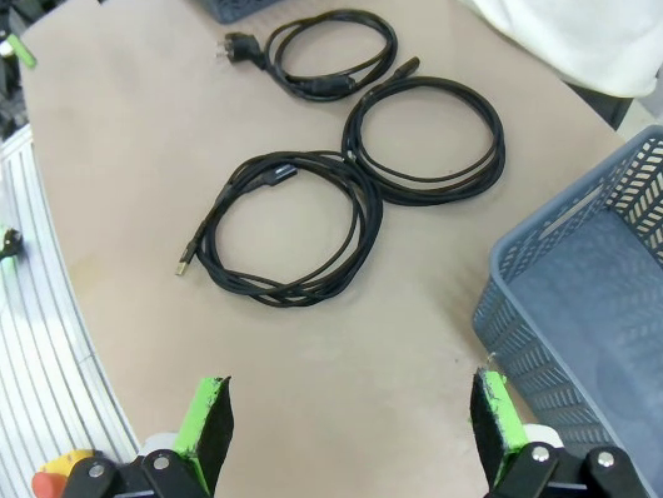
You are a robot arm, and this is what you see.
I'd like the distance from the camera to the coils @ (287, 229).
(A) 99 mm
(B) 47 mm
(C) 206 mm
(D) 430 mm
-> (D)
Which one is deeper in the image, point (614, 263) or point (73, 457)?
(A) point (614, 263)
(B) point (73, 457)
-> (B)
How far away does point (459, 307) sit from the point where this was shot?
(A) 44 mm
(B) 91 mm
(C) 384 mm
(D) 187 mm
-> (C)
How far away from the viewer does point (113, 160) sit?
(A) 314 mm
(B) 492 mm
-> (B)
